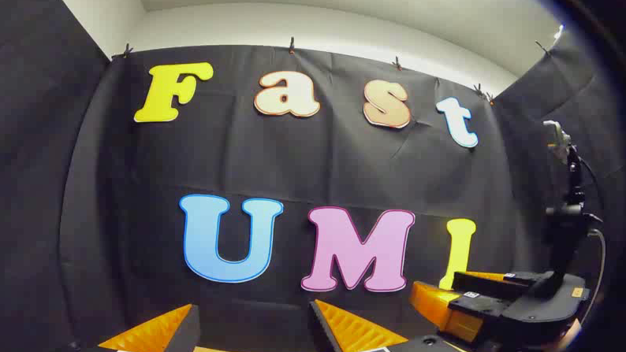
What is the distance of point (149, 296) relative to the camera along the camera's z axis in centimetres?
63.5

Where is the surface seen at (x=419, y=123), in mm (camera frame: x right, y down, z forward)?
(432, -237, 920)

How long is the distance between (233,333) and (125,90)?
3.737 feet

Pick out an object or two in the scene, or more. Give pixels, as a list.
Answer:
- cable [603,250]

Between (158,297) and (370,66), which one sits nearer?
(158,297)

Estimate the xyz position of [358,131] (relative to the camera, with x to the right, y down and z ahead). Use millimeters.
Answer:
(167, -180, 881)

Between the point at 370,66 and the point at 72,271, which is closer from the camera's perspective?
the point at 72,271

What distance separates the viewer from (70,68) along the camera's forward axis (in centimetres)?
53.8

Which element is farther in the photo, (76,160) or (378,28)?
(378,28)

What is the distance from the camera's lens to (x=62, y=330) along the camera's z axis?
0.368 metres

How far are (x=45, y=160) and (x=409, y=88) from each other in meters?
1.449

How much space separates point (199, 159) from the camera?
2.527ft

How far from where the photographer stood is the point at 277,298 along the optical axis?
0.715 metres

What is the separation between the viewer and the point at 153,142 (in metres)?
0.742

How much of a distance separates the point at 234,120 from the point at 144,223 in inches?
20.07

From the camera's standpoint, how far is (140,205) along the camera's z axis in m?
0.696

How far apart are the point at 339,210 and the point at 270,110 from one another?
455 millimetres

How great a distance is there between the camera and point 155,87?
782 mm
